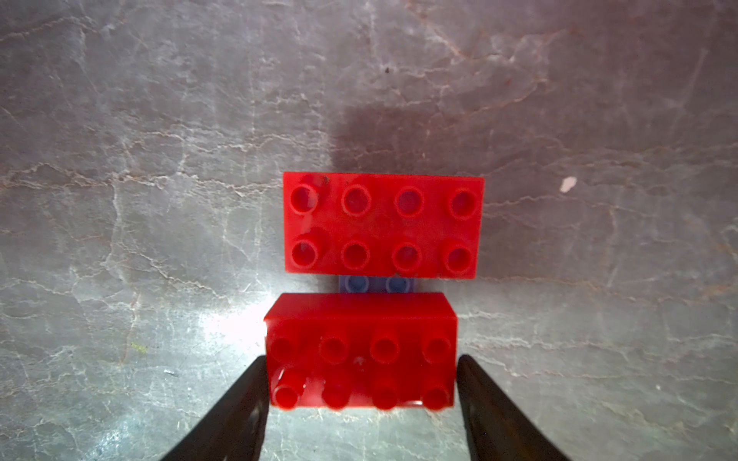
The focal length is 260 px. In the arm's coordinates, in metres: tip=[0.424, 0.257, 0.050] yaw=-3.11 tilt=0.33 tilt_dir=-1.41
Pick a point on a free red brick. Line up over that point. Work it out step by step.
Free red brick: at (383, 225)
Spot straight below the gripper: (366, 373)
Gap right in the picture ~ 0.006 m
Gap up in the picture ~ 0.052 m
Picture right, in the arm's axes = (cos(yaw), sin(yaw)) = (cos(-3.11), sin(-3.11)) = (-1.000, -0.032)
Picture up, in the arm's axes = (-sin(yaw), cos(yaw)) = (0.032, -1.000)
Move = gap right * picture right + gap up * picture up = 0.006 * (-1.000, -0.032) + 0.052 * (0.032, -1.000) = (-0.004, -0.052) m
Goal = tip + move = (0.424, 0.257) + (-0.004, -0.052) = (0.420, 0.205) m
Distance to move = sqrt((-0.004)**2 + (-0.052)**2) = 0.052 m
Lined up before the move (within 0.02 m)? 0.052 >= 0.02, so no
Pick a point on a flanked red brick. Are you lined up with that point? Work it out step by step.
Flanked red brick: at (360, 319)
Spot straight below the gripper: (366, 373)
Gap right in the picture ~ -0.001 m
Gap up in the picture ~ 0.022 m
Picture right, in the arm's axes = (cos(yaw), sin(yaw)) = (cos(-3.11), sin(-3.11)) = (-1.000, -0.032)
Picture up, in the arm's axes = (-sin(yaw), cos(yaw)) = (0.032, -1.000)
Move = gap right * picture right + gap up * picture up = -0.001 * (-1.000, -0.032) + 0.022 * (0.032, -1.000) = (0.002, -0.022) m
Goal = tip + move = (0.424, 0.257) + (0.002, -0.022) = (0.426, 0.235) m
Distance to move = sqrt(0.002**2 + (-0.022)**2) = 0.022 m
Lined up (within 0.02 m)? 0.022 >= 0.02, so no
